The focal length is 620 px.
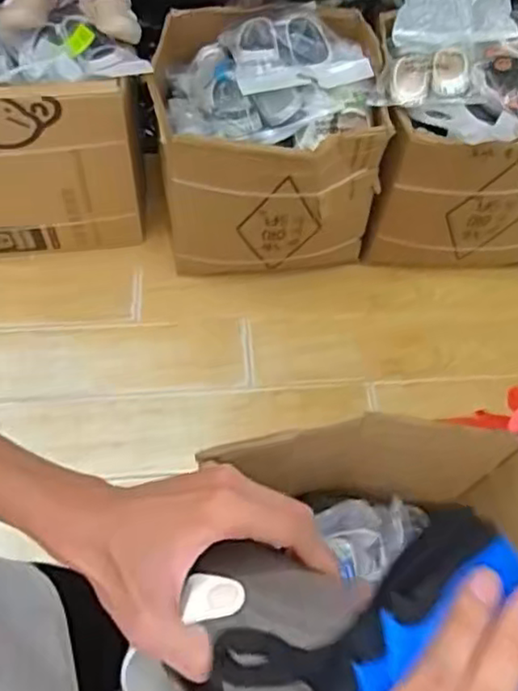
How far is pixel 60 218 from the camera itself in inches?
66.84

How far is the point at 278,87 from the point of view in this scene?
4.469ft

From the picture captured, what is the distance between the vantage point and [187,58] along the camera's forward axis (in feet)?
5.02

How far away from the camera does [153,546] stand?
0.38m

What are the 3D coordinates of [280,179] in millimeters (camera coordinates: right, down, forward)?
(51, -385, 1389)

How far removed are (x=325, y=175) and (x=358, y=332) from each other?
54.2 cm

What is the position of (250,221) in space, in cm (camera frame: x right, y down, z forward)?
(-2.2, -32.1, 155.6)

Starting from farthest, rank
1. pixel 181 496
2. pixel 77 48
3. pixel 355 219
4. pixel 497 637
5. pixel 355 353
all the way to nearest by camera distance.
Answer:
1. pixel 355 353
2. pixel 355 219
3. pixel 77 48
4. pixel 181 496
5. pixel 497 637

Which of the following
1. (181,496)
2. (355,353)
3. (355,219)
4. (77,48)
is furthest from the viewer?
(355,353)

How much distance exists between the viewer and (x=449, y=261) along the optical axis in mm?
1830

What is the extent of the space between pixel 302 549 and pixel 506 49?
1392mm

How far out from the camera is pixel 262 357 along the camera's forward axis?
178.0 centimetres

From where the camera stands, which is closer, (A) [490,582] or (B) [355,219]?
(A) [490,582]

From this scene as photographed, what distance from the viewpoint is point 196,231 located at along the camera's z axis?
5.413ft

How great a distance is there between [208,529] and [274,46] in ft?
4.30

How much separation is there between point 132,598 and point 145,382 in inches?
54.23

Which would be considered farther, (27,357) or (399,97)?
(27,357)

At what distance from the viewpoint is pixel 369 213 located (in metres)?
1.65

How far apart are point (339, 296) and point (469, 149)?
578mm

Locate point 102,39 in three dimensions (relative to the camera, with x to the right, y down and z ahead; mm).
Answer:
(-374, -721, 1359)

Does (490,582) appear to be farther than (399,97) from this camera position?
No

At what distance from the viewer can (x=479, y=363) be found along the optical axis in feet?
5.87

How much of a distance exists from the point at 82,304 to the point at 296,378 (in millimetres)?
644
